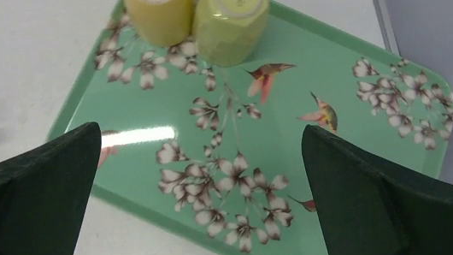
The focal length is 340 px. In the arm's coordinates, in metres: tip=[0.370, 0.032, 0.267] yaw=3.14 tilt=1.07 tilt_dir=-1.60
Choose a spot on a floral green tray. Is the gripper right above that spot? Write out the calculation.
Floral green tray: at (201, 152)
Spot straight below the gripper: (194, 147)
Gap right in the picture: about 0.008 m
Gap up in the picture: about -0.007 m
Picture right, in the arm's axes = (cos(yaw), sin(yaw)) = (cos(3.14), sin(3.14)) = (-1.000, 0.002)
Picture up, in the arm's axes = (-sin(yaw), cos(yaw)) = (-0.002, -1.000)
Move = gap right * picture right + gap up * picture up = 0.008 * (-1.000, 0.002) + (-0.007) * (-0.002, -1.000) = (-0.008, 0.007) m
New position = tip + move = (0.370, 0.032) + (-0.008, 0.007) = (0.362, 0.039) m
Length of the move = sqrt((-0.008)^2 + 0.007^2) = 0.011 m
Lined up (within 0.02 m)? 0.011 < 0.02, so yes
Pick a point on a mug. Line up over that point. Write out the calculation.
Mug: at (232, 7)
Spot straight below the gripper: (194, 147)
Gap right in the picture: about 0.035 m
Gap up in the picture: about 0.129 m
Picture right, in the arm's axes = (cos(yaw), sin(yaw)) = (cos(3.14), sin(3.14)) = (-1.000, 0.002)
Picture up, in the arm's axes = (-sin(yaw), cos(yaw)) = (-0.002, -1.000)
Move = gap right * picture right + gap up * picture up = 0.035 * (-1.000, 0.002) + 0.129 * (-0.002, -1.000) = (-0.035, -0.129) m
New position = tip + move = (0.370, 0.032) + (-0.035, -0.129) = (0.335, -0.097) m
Length of the move = sqrt((-0.035)^2 + (-0.129)^2) = 0.134 m
Already lined up (within 0.02 m)? 0.134 >= 0.02, so no
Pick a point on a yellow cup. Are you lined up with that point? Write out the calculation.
Yellow cup: at (159, 1)
Spot straight below the gripper: (194, 147)
Gap right in the picture: about -0.037 m
Gap up in the picture: about 0.138 m
Picture right, in the arm's axes = (cos(yaw), sin(yaw)) = (cos(3.14), sin(3.14)) = (-1.000, 0.002)
Picture up, in the arm's axes = (-sin(yaw), cos(yaw)) = (-0.002, -1.000)
Move = gap right * picture right + gap up * picture up = -0.037 * (-1.000, 0.002) + 0.138 * (-0.002, -1.000) = (0.037, -0.138) m
New position = tip + move = (0.370, 0.032) + (0.037, -0.138) = (0.407, -0.106) m
Length of the move = sqrt(0.037^2 + (-0.138)^2) = 0.143 m
Lined up (within 0.02 m)? 0.143 >= 0.02, so no
